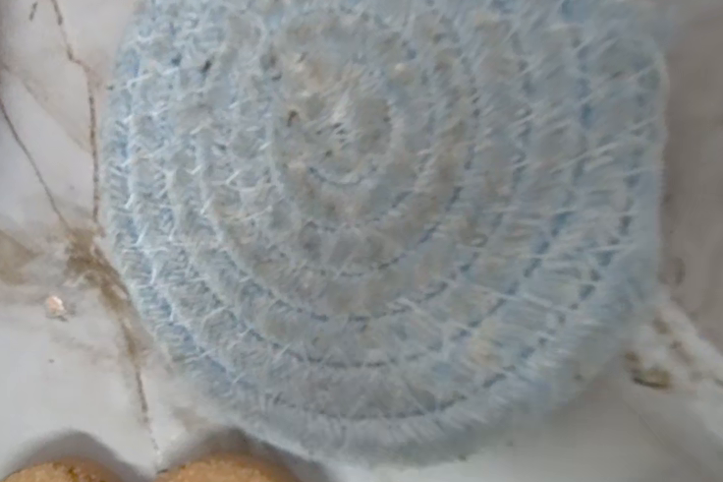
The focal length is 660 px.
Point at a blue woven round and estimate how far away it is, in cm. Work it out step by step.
Location: (381, 110)
Edges: (103, 129), (659, 150)
Apparent span = √((659 - 103)² + (150 - 129)²) = 556 px
Actual span ≈ 10.2 cm
Distance from the camera = focal length · actual span / apparent span = 660 · 10.2 / 556 = 12.1 cm
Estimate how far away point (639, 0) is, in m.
0.101
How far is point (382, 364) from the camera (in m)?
0.116
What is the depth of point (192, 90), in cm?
13.1
